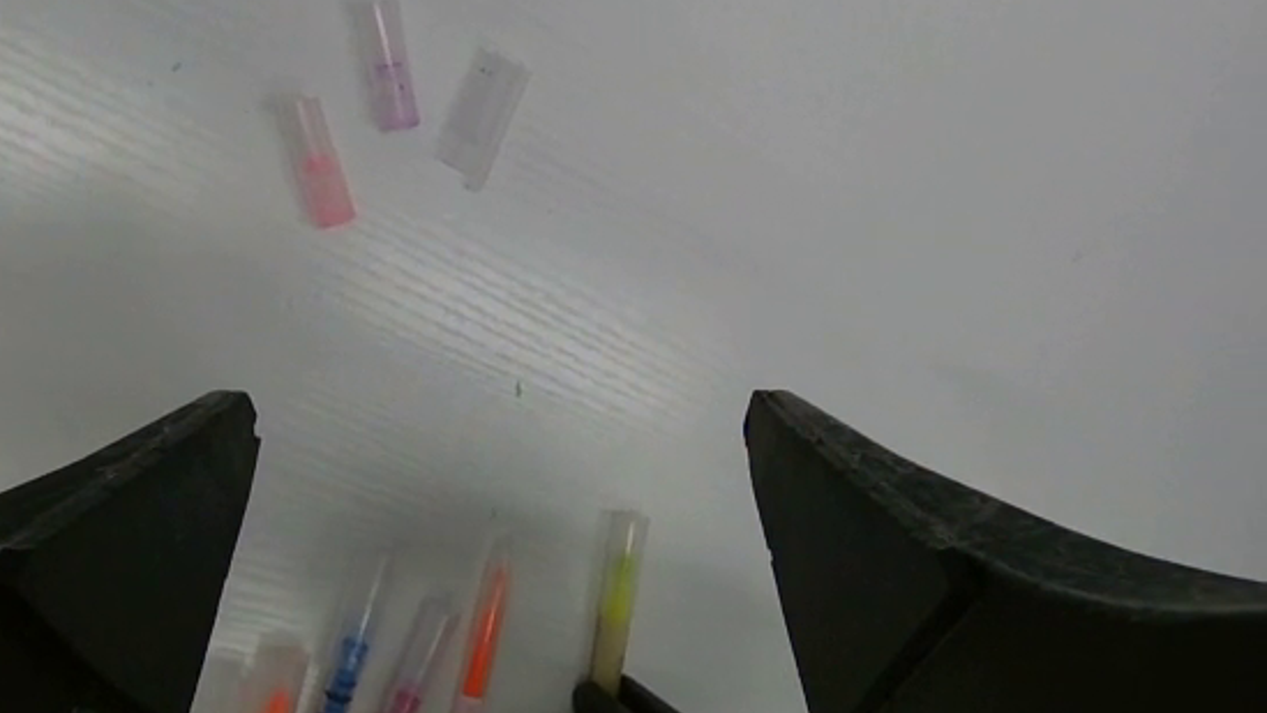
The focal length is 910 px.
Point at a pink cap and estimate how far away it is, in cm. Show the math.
Position in the image: (321, 174)
Edges: (296, 102), (336, 224)
Size in pixels = √((336 − 296)² + (224 − 102)²) = 128 px
Physical size ≈ 3.8 cm
Distance from the camera = focal length × physical size ÷ size in pixels = 910 × 3.8 ÷ 128 = 27.0 cm
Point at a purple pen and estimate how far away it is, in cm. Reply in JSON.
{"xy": [432, 628], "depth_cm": 30.6}
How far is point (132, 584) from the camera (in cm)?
10.5
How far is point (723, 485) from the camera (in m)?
0.36
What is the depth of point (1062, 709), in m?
0.06
